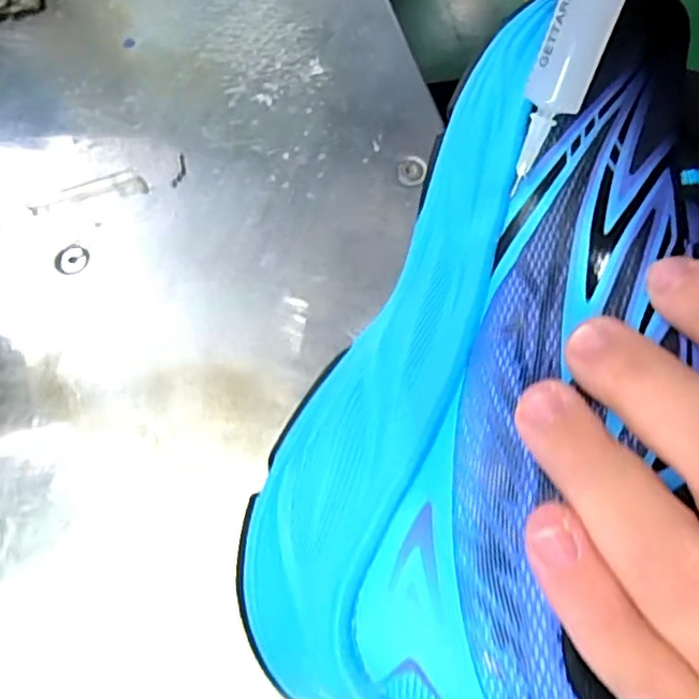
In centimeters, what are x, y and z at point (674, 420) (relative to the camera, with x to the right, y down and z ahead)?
(6.6, 1.4, 12.6)

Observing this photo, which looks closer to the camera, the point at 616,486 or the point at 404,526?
the point at 616,486

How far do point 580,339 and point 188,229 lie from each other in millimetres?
190

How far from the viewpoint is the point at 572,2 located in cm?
15.1

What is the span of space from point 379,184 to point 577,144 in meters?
0.12

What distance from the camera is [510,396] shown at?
0.529 ft

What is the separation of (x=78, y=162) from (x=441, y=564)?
0.24 metres

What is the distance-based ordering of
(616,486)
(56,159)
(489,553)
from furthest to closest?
(56,159)
(489,553)
(616,486)

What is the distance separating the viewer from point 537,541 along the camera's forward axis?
0.13 metres

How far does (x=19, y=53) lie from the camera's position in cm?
30.8

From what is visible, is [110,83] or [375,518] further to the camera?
[110,83]

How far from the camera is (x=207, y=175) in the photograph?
0.29 meters

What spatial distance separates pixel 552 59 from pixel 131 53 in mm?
234

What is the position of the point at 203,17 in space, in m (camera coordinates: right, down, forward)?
(-0.075, -0.173, 0.312)

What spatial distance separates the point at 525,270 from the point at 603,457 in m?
0.06

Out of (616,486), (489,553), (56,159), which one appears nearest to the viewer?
(616,486)

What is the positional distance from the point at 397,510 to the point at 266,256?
150 mm

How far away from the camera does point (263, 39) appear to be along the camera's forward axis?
30.9 centimetres

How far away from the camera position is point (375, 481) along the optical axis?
0.17 metres

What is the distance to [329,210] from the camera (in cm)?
28.2

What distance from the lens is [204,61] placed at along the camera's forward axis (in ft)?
1.00

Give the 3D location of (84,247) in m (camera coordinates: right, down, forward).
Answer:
(-0.115, -0.046, 0.280)

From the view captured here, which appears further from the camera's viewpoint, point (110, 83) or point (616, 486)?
point (110, 83)
